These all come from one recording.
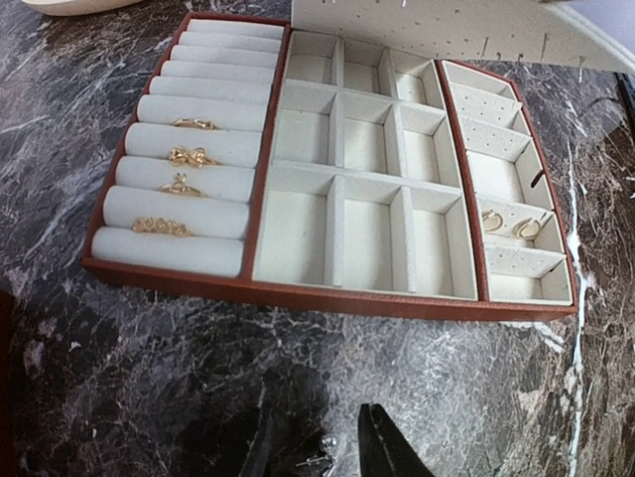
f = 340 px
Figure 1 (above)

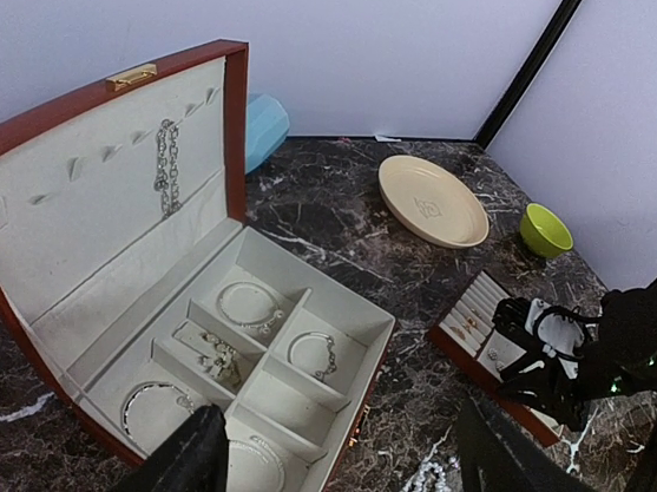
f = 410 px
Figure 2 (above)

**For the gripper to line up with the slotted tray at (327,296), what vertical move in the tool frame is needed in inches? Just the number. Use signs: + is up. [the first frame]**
1.0

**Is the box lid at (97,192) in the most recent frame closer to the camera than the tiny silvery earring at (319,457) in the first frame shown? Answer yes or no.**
no

